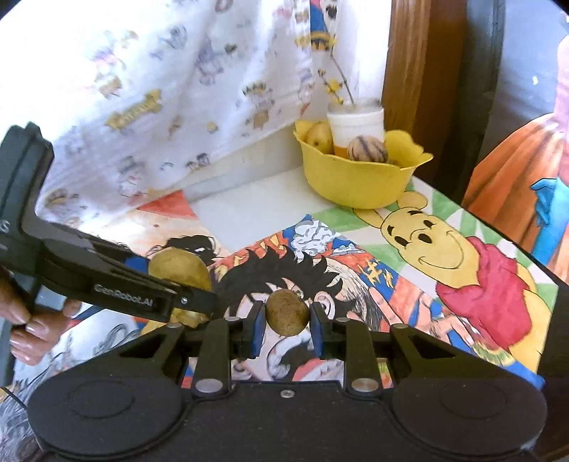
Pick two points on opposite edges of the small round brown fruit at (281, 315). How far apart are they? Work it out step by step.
Real size ≈ 2.1 cm
Opposite edges: (270, 326), (300, 299)
Size in the image = √((300 − 270)² + (326 − 299)²) = 40 px
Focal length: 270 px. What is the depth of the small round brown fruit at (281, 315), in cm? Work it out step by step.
Depth = focal length × real size / size in the image = 270 × 2.1 / 40 = 14.2 cm
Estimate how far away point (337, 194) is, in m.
0.37
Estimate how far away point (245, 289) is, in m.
0.28
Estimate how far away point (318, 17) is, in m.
0.32
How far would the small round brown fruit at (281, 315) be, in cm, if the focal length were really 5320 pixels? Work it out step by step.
Depth = focal length × real size / size in the image = 5320 × 2.1 / 40 = 279.3 cm
